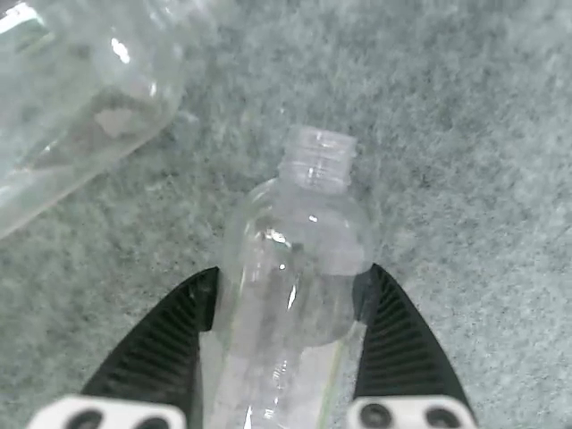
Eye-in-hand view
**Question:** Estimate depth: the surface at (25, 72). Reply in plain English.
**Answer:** It's 10.5 cm away.

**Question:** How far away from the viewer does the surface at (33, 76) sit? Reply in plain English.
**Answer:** I'd say 10.6 cm.

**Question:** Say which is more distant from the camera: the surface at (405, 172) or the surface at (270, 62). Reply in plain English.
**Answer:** the surface at (405, 172)

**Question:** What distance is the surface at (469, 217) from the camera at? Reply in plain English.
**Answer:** Close to 14.9 cm.

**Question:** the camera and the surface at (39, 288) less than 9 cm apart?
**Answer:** no

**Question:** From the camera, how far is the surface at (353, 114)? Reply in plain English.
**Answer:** 12.7 cm or so.

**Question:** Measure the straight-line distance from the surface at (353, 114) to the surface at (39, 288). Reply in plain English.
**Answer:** 11.1 cm or so.

